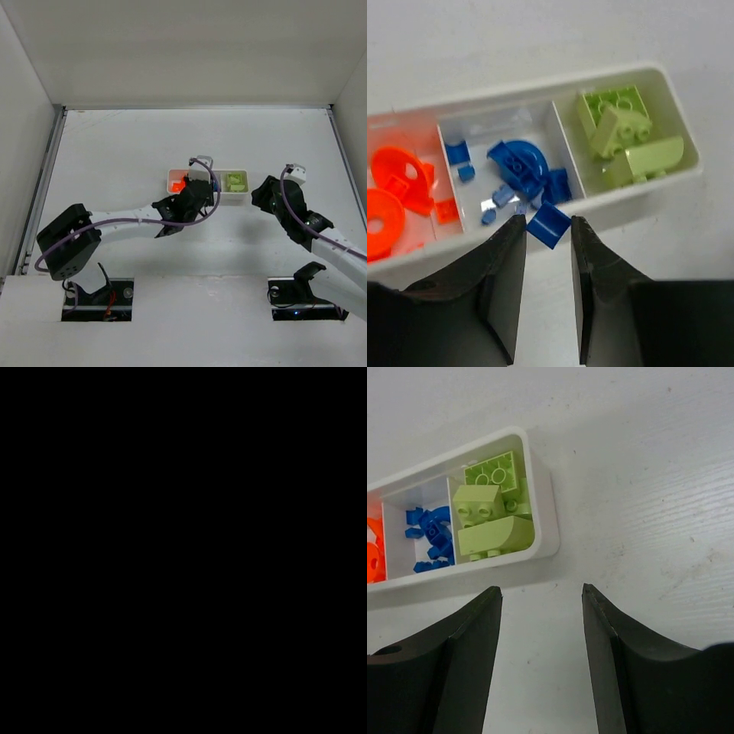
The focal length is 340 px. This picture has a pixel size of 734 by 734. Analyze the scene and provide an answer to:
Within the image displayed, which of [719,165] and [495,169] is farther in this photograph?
[719,165]

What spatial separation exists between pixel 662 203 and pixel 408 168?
0.695 feet

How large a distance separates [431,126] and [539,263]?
5.07 inches

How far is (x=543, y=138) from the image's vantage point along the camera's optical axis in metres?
0.29

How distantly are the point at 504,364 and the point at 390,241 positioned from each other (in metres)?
0.17

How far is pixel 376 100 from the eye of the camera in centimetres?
28.1

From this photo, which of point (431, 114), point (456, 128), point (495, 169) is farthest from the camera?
point (495, 169)

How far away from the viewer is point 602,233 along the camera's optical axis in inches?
10.90

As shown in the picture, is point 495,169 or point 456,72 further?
point 456,72

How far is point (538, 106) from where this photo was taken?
0.850 ft

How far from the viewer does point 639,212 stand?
0.29 metres

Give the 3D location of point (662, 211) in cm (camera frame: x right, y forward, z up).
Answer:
(9.8, 29.1, -2.5)

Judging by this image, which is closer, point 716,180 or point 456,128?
point 456,128

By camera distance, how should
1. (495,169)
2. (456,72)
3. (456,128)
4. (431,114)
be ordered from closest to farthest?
1. (431,114)
2. (456,128)
3. (495,169)
4. (456,72)

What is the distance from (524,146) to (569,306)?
129 mm

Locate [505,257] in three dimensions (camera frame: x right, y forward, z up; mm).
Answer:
(-13, 97, -21)

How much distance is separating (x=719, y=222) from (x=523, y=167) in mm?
184

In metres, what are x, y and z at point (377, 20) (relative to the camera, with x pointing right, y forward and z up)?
(-0.152, 0.303, 0.144)

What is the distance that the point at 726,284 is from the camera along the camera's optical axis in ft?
0.11

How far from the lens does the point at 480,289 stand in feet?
0.23

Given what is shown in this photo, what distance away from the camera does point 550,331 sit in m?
0.25

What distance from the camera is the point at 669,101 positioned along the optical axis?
254 mm
